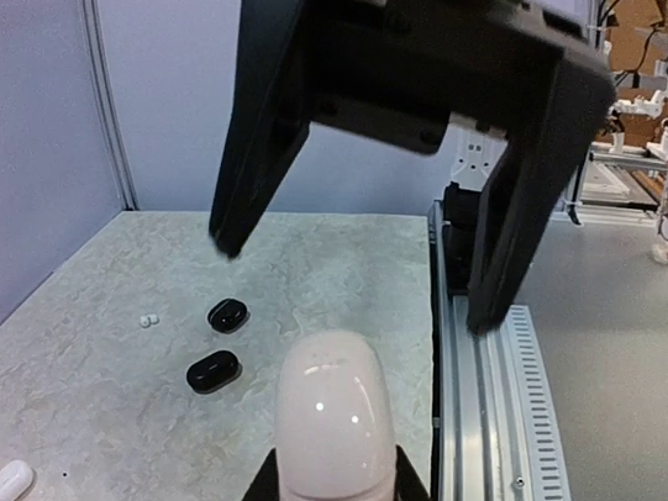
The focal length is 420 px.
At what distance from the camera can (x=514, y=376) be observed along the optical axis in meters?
0.451

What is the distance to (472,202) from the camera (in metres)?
0.569

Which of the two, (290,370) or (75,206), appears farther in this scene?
(75,206)

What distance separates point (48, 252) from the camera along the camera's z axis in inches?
28.14

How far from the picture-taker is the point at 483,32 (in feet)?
0.332

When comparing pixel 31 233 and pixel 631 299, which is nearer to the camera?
pixel 631 299

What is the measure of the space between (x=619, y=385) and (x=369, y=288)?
376 millimetres

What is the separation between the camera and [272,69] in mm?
98

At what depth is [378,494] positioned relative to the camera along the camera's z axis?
0.061m

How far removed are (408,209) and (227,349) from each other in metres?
0.516

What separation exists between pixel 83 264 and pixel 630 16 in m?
3.793

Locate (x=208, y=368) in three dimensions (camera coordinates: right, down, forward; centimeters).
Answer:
(-14.7, 13.8, 46.5)

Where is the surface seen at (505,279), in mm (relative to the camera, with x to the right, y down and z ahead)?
(42, 7, 97)

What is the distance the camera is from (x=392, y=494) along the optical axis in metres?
0.066

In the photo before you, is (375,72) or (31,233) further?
(31,233)

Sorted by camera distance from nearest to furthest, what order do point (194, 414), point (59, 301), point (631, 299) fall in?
point (194, 414) → point (631, 299) → point (59, 301)

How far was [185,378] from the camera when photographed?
0.481 metres

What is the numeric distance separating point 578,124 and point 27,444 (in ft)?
1.908

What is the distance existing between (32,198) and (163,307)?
376 millimetres

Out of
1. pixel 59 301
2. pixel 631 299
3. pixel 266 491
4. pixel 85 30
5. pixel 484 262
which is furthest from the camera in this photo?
pixel 85 30

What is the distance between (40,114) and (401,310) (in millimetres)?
762

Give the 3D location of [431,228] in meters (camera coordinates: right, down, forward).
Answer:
(0.184, -0.041, 0.780)

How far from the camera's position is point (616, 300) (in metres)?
0.547
